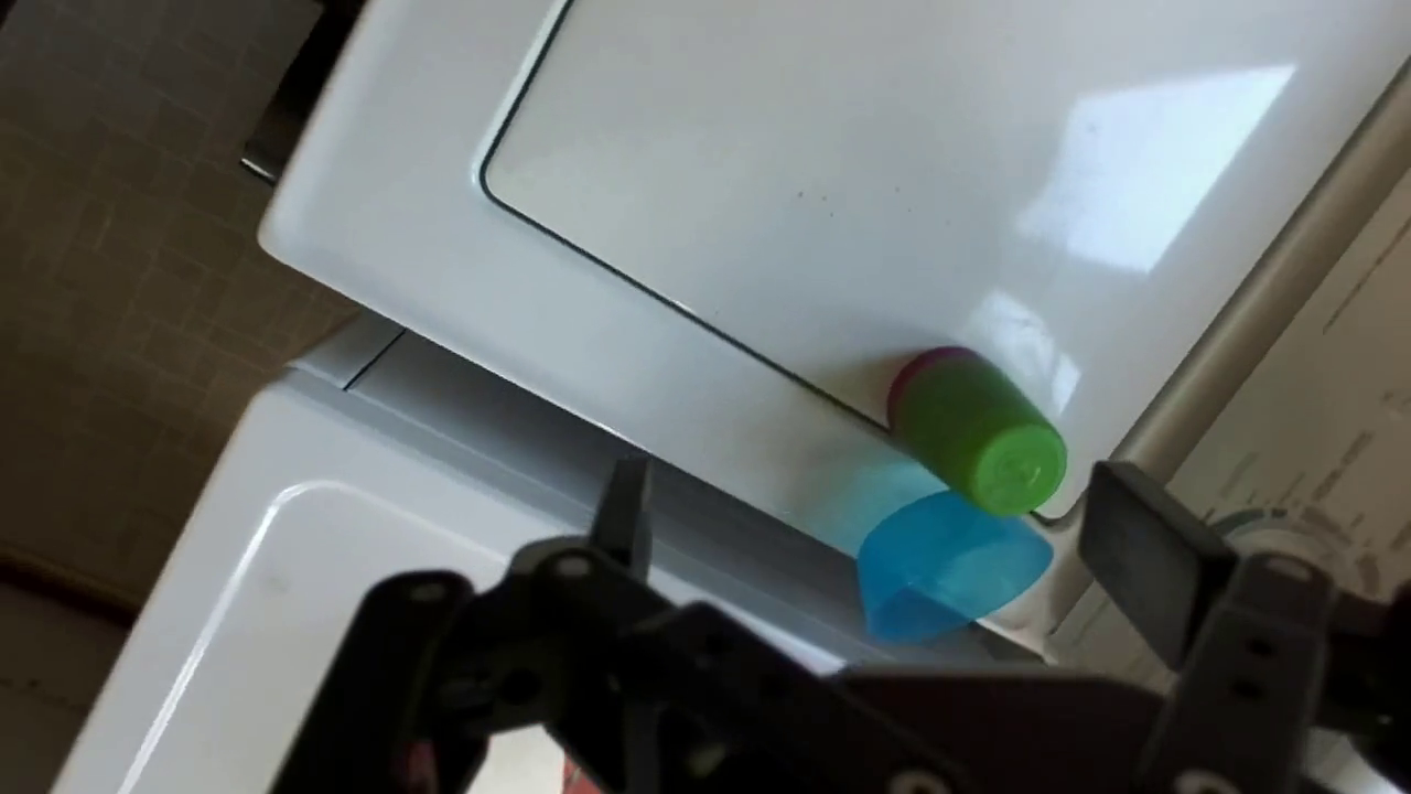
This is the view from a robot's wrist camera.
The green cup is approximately 6.5 centimeters in width.
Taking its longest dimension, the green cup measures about 11.4 centimeters.
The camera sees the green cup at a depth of 41.6 centimeters.
